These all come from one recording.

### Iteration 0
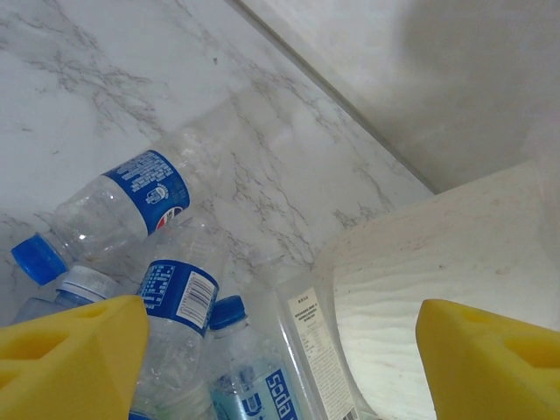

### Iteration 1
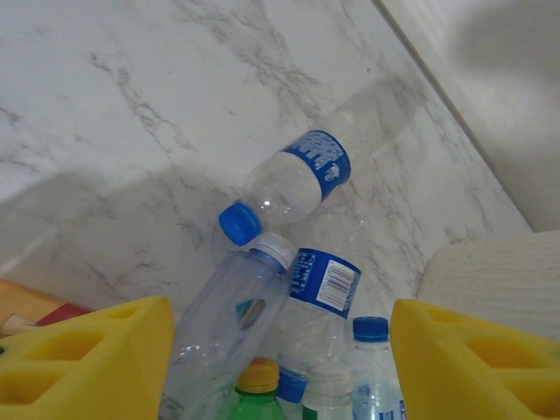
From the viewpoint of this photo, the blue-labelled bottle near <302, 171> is 10.4 in away.
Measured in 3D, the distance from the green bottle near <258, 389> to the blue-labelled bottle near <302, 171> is 6.3 in.
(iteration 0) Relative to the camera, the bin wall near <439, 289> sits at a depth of 9.7 in.
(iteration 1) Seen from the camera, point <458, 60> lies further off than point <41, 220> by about 10.5 in.
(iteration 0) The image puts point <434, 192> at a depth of 24.6 in.
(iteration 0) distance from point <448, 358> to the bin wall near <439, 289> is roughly 7.3 in
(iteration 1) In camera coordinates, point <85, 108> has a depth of 9.3 in.
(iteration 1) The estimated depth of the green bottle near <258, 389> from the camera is 9.1 in.
